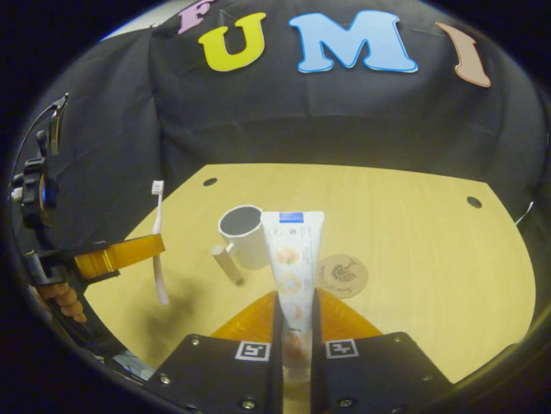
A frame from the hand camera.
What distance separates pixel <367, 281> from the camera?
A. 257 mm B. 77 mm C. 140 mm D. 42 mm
A
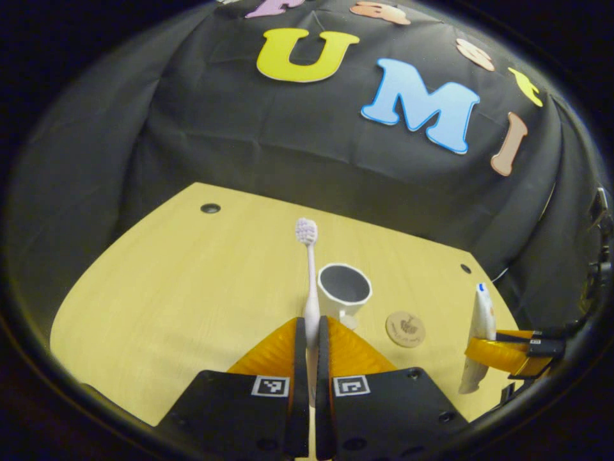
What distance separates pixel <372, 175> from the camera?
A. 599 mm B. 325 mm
A
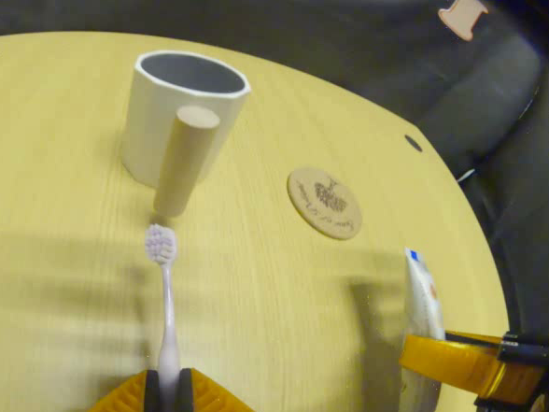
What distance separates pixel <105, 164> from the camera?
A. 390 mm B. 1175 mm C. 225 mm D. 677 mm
C
